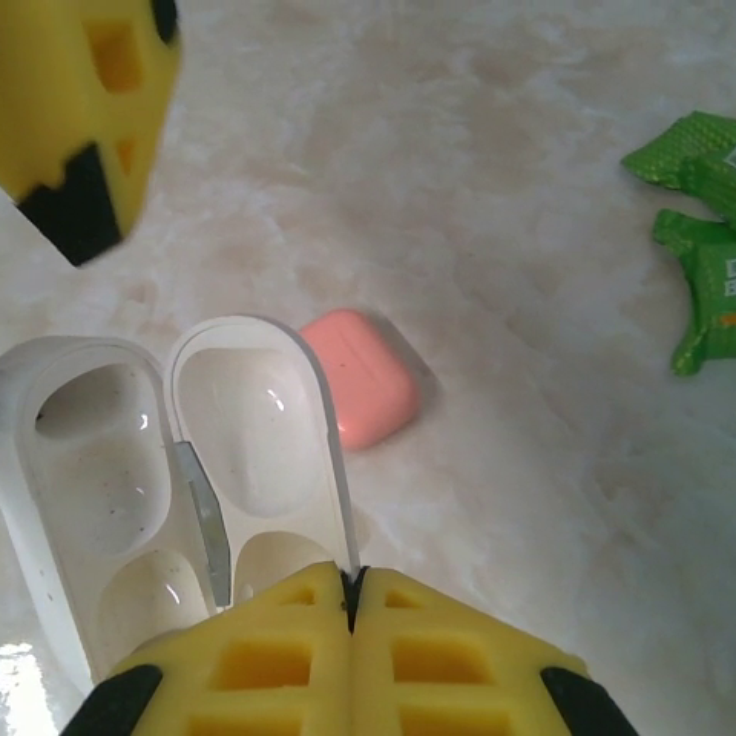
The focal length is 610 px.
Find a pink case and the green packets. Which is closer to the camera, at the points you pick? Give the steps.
Pink case: pixel (358, 376), depth ≈ 23.9 cm
Green packets: pixel (727, 232), depth ≈ 26.7 cm
Compare the depths: 23.9 < 26.7
Closer to the camera: pink case
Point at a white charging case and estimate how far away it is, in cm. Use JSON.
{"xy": [92, 445], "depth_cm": 8.1}
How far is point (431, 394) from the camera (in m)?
0.255
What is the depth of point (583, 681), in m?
0.060
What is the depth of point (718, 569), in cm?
21.1
